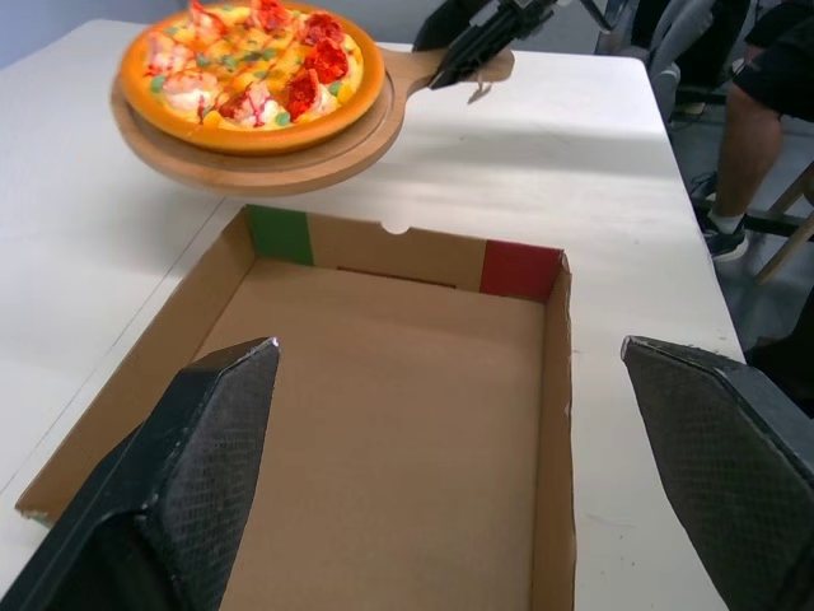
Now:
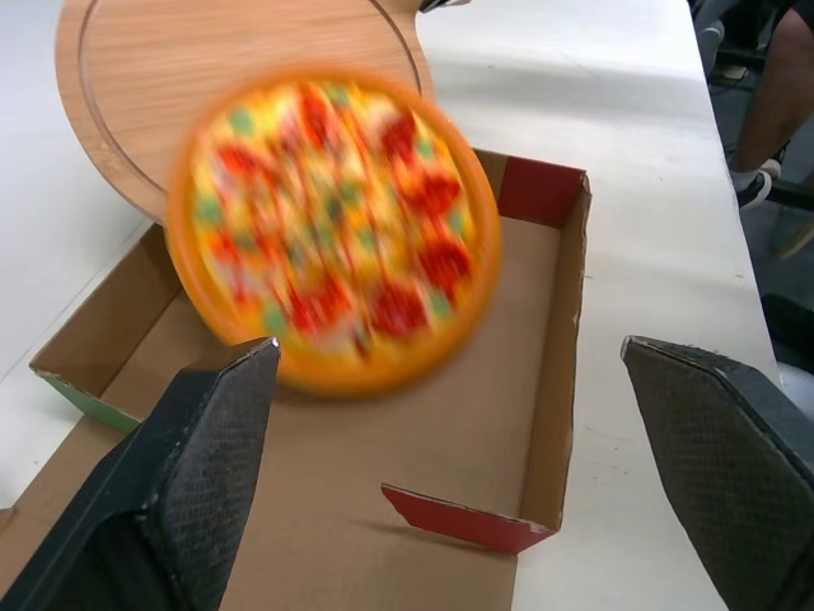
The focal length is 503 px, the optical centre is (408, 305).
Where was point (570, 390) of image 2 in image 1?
[569, 489]
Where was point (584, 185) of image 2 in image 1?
[563, 264]
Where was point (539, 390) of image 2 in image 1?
[538, 479]
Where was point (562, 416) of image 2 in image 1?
[564, 518]
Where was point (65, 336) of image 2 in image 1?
[53, 470]
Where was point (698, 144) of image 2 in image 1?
[669, 204]
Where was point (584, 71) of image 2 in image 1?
[553, 138]
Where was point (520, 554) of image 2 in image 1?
out of view
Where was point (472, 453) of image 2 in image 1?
[476, 554]
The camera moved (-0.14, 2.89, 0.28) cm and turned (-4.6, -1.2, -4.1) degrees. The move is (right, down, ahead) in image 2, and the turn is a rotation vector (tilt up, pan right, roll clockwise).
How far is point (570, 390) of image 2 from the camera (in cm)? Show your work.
Same point in image 1: (569, 489)
Lens distortion: small
Without the rotation = (569, 489) rotated by (4.6, 1.2, 4.1) degrees = (564, 457)
Parallax in y = 457 - 390 = 67 px
Pixels from centre = 457 - 305 = 152 px
Depth = (focal length * move down - pixels from centre * move ahead) / parallax = (503 * 2.89 - 152 * 0.28) / 67 = (1453.67 - 42.56) / 67 = 1411.11 / 67 = 21.1 cm
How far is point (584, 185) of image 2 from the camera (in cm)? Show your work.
Same point in image 1: (563, 264)
Lens distortion: small
Without the rotation = (563, 264) rotated by (4.6, 1.2, 4.1) degrees = (580, 234)
Parallax in y = 234 - 185 = 49 px
Pixels from centre = 234 - 305 = -71 px
Depth = (focal length * move down - pixels from centre * move ahead) / parallax = (503 * 2.89 - (-71) * 0.28) / 49 = (1453.67 - (-19.88)) / 49 = 1473.55 / 49 = 30.1 cm
